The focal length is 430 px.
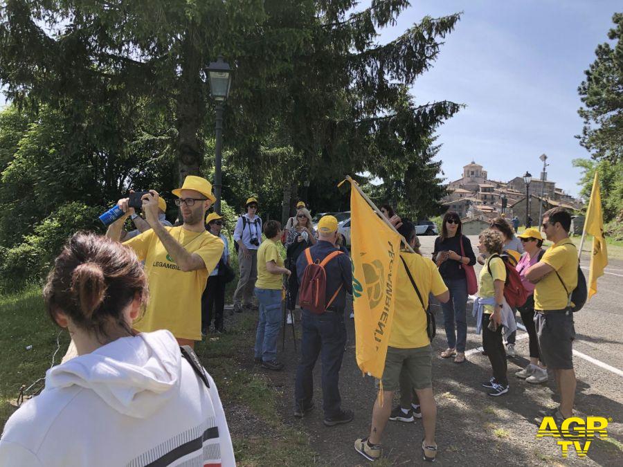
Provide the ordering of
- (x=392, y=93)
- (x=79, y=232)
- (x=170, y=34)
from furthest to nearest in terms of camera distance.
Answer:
(x=392, y=93) > (x=170, y=34) > (x=79, y=232)

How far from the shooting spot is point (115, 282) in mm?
1175

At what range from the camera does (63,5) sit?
6875mm

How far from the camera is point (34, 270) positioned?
49.3 feet

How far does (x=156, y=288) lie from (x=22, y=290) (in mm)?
13600

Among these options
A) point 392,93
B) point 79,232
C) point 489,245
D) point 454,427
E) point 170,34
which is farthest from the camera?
point 392,93

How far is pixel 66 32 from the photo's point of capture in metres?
7.96

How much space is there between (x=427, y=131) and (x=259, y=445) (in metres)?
8.56

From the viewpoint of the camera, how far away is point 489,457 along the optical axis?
136 inches

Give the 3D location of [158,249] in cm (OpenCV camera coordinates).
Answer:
(-110, 11, 305)

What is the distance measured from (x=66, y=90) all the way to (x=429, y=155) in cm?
2386

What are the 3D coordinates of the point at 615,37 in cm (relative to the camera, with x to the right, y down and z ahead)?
(1912, -1238, 2689)

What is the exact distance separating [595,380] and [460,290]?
1.76 m

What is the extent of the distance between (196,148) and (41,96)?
111 inches

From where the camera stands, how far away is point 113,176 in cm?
1777

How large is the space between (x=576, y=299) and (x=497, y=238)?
982 millimetres

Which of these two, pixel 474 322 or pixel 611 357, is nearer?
pixel 611 357

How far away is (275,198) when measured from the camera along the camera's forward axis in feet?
93.5

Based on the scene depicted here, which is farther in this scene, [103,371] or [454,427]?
[454,427]

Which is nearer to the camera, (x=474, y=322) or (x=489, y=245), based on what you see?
(x=489, y=245)

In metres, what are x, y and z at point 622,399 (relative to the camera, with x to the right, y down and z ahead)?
(3.24, 1.73, 4.45)

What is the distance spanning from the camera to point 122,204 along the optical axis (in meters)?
2.95

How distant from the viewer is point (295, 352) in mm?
6023
